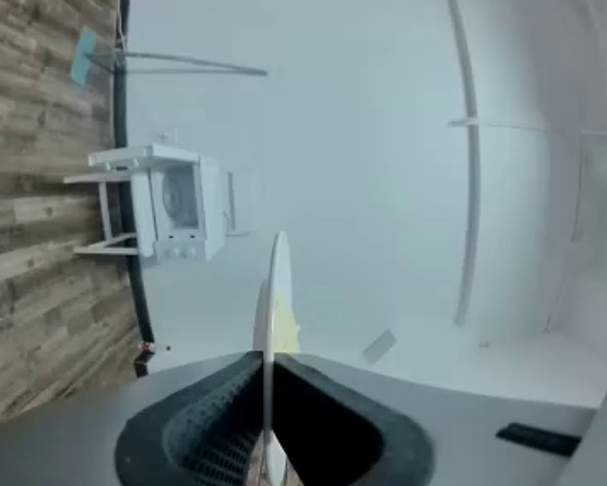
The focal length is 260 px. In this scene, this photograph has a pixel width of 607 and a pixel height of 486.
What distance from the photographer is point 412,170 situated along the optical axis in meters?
1.360

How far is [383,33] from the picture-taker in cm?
118.3

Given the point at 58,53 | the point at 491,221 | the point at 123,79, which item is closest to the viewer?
the point at 58,53

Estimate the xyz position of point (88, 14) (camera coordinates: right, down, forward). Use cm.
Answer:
(-109.5, -122.6, 77.9)

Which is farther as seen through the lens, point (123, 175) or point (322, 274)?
point (322, 274)

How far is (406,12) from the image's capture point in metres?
1.160

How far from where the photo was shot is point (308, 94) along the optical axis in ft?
4.052

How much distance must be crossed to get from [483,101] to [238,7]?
147.7 cm

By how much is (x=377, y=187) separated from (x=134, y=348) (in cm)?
175.0

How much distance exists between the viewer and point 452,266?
4.930 ft

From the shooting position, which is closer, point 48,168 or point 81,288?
point 48,168

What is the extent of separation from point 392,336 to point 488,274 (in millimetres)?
710

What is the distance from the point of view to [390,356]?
157.7 centimetres

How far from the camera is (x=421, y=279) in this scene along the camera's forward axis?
1.504 m

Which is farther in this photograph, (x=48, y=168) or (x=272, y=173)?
(x=272, y=173)

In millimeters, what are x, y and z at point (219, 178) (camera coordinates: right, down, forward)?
(-415, -323, 1217)

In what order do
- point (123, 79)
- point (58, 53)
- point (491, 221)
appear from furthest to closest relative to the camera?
point (491, 221) > point (123, 79) > point (58, 53)

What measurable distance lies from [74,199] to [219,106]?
2.879 ft

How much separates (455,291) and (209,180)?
61.62 inches

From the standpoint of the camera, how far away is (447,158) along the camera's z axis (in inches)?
53.52

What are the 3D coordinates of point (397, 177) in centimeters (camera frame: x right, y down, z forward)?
(51.5, -35.1, 136.2)

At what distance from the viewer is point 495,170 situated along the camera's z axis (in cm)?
134.1

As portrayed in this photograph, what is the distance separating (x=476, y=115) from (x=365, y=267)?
1083mm
